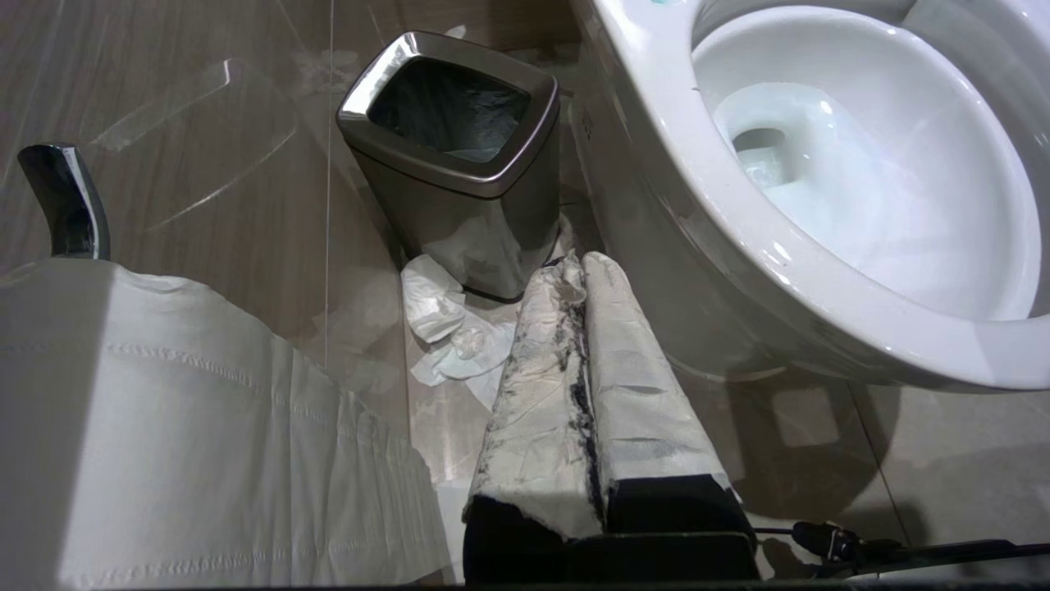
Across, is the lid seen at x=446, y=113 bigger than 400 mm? no
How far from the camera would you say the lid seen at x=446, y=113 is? roughly 70.1 cm
